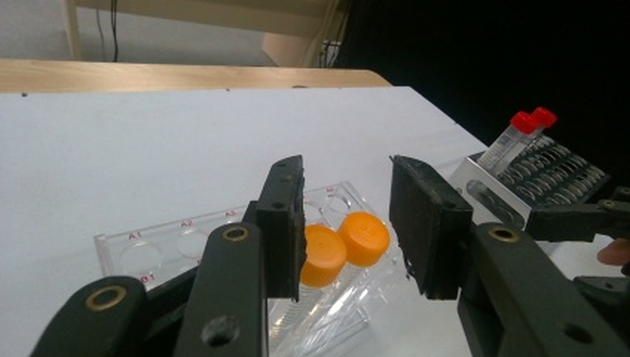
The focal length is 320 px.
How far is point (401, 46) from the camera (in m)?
1.276
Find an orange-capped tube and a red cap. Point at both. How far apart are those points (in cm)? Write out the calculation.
Orange-capped tube: at (324, 262), depth ≈ 11.2 cm
Red cap: at (522, 122), depth ≈ 29.0 cm
Offset across the image ≈ 20.1 cm
Depth offset = 29.0 − 11.2 = 17.8 cm
Total distance = √(offset across the image² + depth offset²) = √(20.1² + 17.8²) = 26.8 cm
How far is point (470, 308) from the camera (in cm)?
7.3
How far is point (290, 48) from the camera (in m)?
2.046
